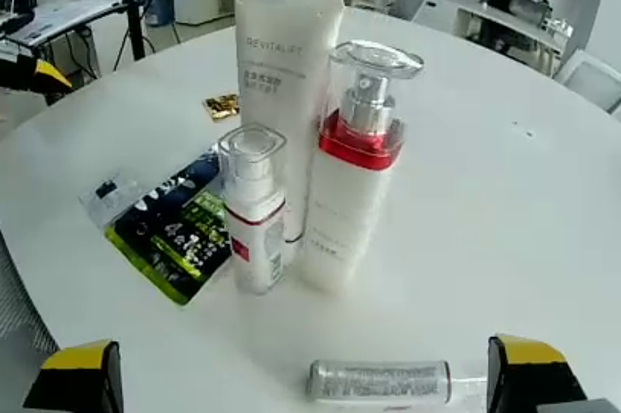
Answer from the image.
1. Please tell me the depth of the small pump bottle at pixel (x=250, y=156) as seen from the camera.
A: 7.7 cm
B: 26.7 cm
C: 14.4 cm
C: 14.4 cm
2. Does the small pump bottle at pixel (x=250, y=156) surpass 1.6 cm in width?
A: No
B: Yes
B: Yes
